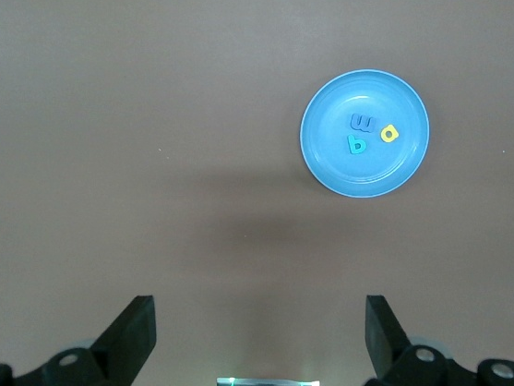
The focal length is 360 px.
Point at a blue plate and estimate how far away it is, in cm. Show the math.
Pixel: (364, 131)
Endpoints: (364, 69), (364, 197)
Span in pixels = 197 - 69 = 128 px
Real span: about 19.6 cm
Depth = focal length * real span / span in pixels = 360 * 19.6 / 128 = 55.1 cm
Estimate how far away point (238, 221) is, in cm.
60.5
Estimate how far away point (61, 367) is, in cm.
9.9
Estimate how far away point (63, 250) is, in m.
0.623
